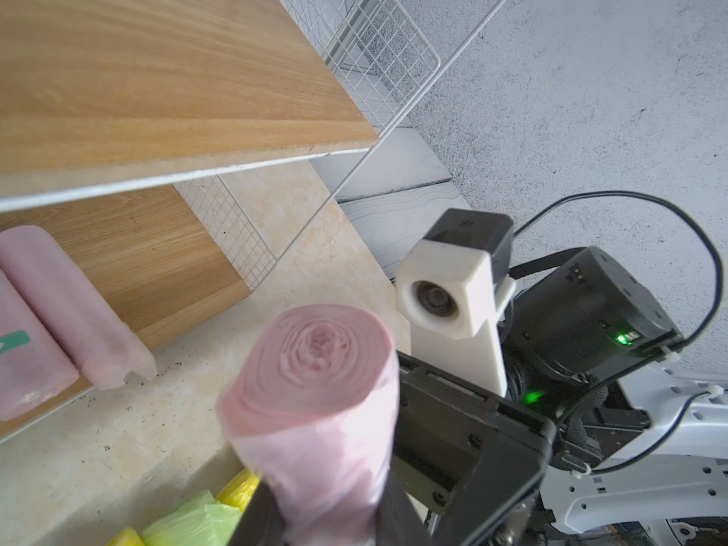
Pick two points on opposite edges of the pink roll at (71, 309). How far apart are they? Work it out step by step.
Physical size ≈ 13.9 cm
Endpoints: (5, 230), (126, 374)
Size in the image = √((126 - 5)² + (374 - 230)²) = 188 px
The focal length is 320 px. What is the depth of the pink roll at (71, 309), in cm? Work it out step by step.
Depth = focal length × physical size / size in the image = 320 × 13.9 / 188 = 23.7 cm
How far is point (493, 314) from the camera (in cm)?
13.1
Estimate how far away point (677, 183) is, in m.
0.479
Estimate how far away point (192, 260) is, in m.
0.391
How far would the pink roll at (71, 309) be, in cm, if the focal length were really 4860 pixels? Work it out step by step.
Depth = focal length × physical size / size in the image = 4860 × 13.9 / 188 = 359.3 cm
